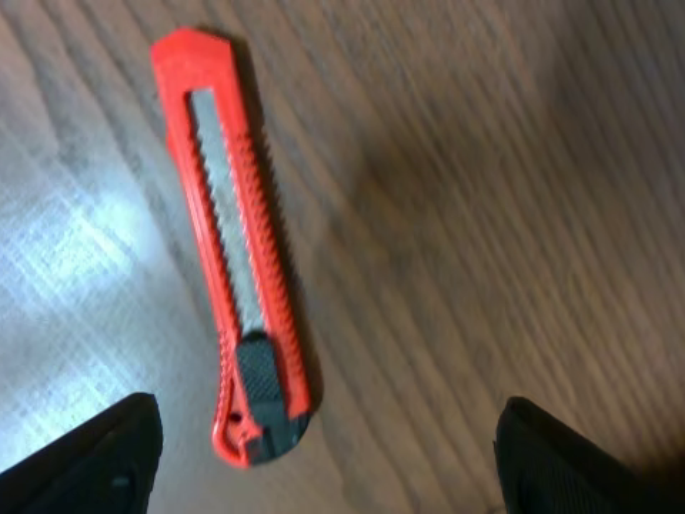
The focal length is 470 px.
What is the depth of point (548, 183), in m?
0.157
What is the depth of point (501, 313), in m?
0.168
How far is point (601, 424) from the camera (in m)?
0.181
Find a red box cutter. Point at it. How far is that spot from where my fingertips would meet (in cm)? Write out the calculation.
Where the fingertips would meet: pixel (322, 422), depth ≈ 9.5 cm
Red box cutter: pixel (263, 391), depth ≈ 15.8 cm
Ahead = object depth - fingertip depth = 15.8 - 9.5 = 6.3 cm
Right of the fingertips ≈ -2.1 cm
Down from the fingertips ≈ 1.2 cm
Distance = sqrt(ahead^2 + right^2 + down^2) = sqrt(6.3^2 + (-2.1)^2 + 1.2^2) = 6.7 cm
